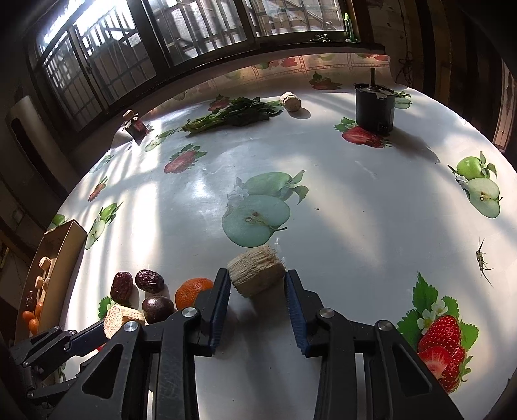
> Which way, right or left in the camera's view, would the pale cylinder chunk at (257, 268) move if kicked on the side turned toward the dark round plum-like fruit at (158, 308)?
right
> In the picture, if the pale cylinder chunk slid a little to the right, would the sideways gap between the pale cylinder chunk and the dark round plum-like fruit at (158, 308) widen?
yes
